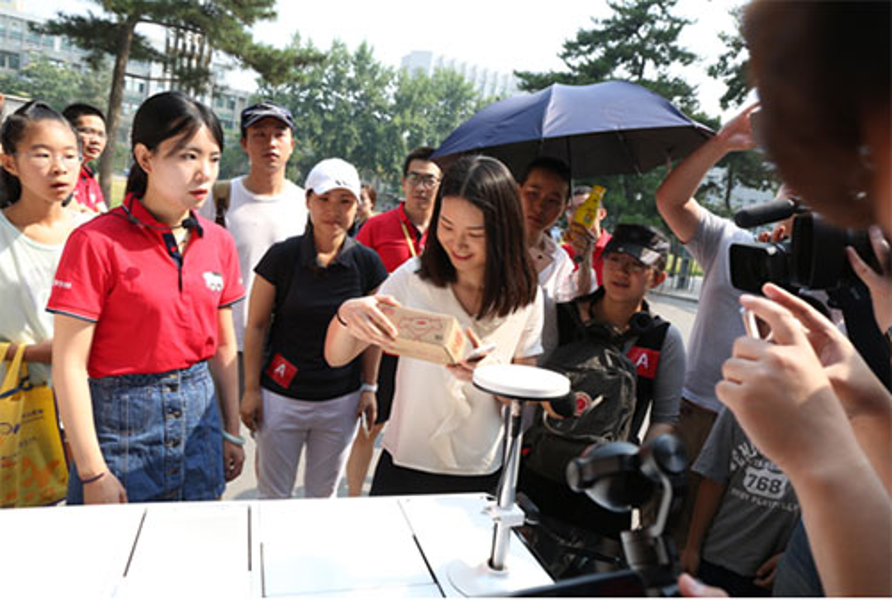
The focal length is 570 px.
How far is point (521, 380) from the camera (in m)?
1.082
